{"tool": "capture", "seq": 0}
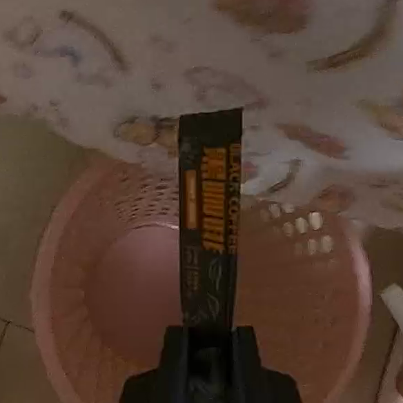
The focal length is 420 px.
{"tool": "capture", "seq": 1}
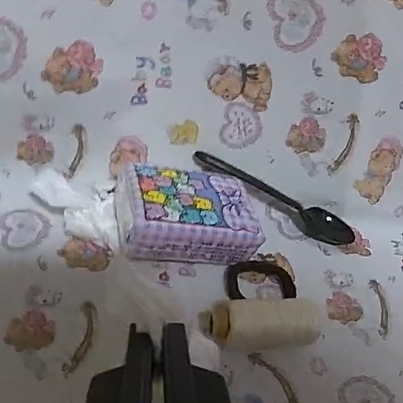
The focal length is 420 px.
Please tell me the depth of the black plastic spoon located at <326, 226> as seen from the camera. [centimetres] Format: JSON {"value_cm": 25.9}
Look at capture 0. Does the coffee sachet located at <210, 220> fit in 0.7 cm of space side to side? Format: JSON {"value": false}
